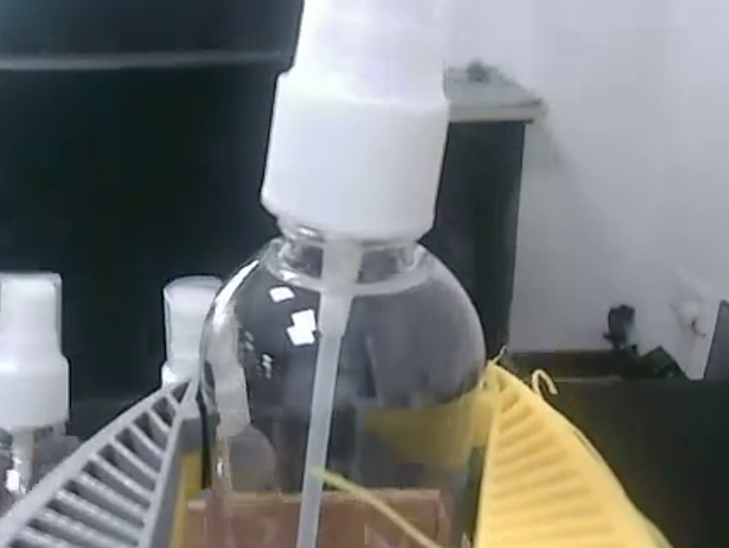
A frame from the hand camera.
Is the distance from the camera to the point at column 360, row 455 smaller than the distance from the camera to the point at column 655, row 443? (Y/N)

Y.

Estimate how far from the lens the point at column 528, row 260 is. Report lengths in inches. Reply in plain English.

The camera is 65.7 in from the point at column 528, row 260.

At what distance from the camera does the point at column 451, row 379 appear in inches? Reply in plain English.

The depth is 4.3 in.

